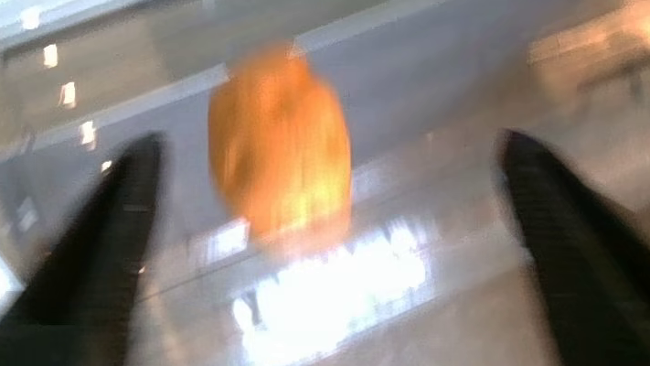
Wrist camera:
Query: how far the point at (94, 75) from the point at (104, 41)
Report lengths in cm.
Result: Looks like 2.3 cm.
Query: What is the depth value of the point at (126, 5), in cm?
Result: About 37.1 cm.
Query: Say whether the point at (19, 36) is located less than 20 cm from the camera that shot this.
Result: no
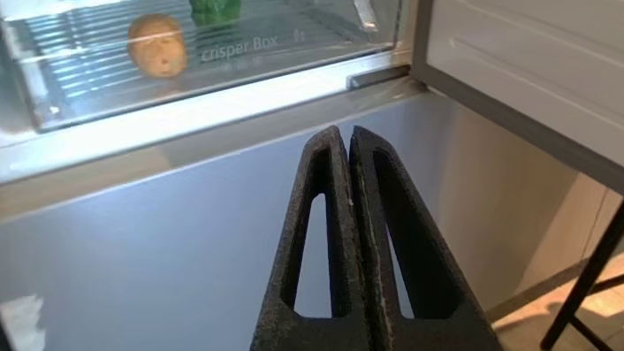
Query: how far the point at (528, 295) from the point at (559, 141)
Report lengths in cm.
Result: Looks like 99.5 cm.
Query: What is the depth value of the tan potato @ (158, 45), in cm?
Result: About 61.4 cm.
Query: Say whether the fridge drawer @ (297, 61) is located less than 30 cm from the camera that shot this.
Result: no
